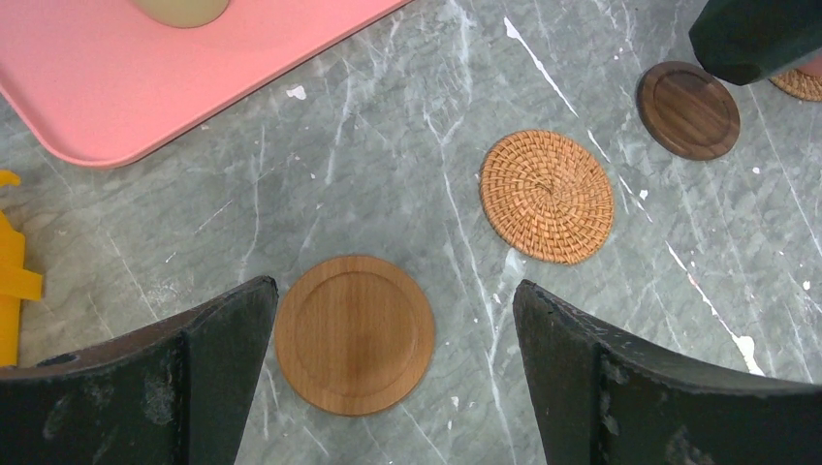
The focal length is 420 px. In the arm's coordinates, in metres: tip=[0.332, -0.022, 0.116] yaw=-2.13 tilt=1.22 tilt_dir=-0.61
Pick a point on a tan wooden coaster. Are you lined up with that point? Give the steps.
Tan wooden coaster: at (354, 334)
Spot straight below the gripper: (373, 320)
Offset right in the picture ≈ -0.011 m
Offset up in the picture ≈ -0.008 m
Picture right, in the arm's axes = (cos(yaw), sin(yaw)) = (cos(-2.13), sin(-2.13)) = (-0.531, -0.848)
Picture up, in the arm's axes = (-sin(yaw), cos(yaw)) = (0.848, -0.531)
Move = offset right * picture right + offset up * picture up = -0.011 * (-0.531, -0.848) + (-0.008) * (0.848, -0.531) = (-0.001, 0.014) m
New position = tip + move = (0.332, -0.022) + (-0.001, 0.014) = (0.331, -0.008) m
Distance to move = sqrt((-0.001)^2 + 0.014^2) = 0.014 m
Lined up (within 0.02 m)? 0.014 < 0.02, so yes
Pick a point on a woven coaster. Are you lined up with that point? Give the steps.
Woven coaster: at (548, 197)
Spot straight below the gripper: (373, 320)
Offset right in the picture ≈ 0.117 m
Offset up in the picture ≈ 0.088 m
Picture right, in the arm's axes = (cos(yaw), sin(yaw)) = (cos(-2.13), sin(-2.13)) = (-0.531, -0.848)
Picture up, in the arm's axes = (-sin(yaw), cos(yaw)) = (0.848, -0.531)
Move = offset right * picture right + offset up * picture up = 0.117 * (-0.531, -0.848) + 0.088 * (0.848, -0.531) = (0.012, -0.146) m
New position = tip + move = (0.332, -0.022) + (0.012, -0.146) = (0.344, -0.168) m
Distance to move = sqrt(0.012^2 + (-0.146)^2) = 0.146 m
Lined up (within 0.02 m)? 0.146 >= 0.02, so no
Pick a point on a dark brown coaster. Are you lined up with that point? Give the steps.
Dark brown coaster: at (688, 109)
Spot straight below the gripper: (373, 320)
Offset right in the picture ≈ 0.246 m
Offset up in the picture ≈ 0.175 m
Picture right, in the arm's axes = (cos(yaw), sin(yaw)) = (cos(-2.13), sin(-2.13)) = (-0.531, -0.848)
Picture up, in the arm's axes = (-sin(yaw), cos(yaw)) = (0.848, -0.531)
Move = offset right * picture right + offset up * picture up = 0.246 * (-0.531, -0.848) + 0.175 * (0.848, -0.531) = (0.018, -0.302) m
New position = tip + move = (0.332, -0.022) + (0.018, -0.302) = (0.350, -0.324) m
Distance to move = sqrt(0.018^2 + (-0.302)^2) = 0.303 m
Lined up (within 0.02 m)? 0.303 >= 0.02, so no
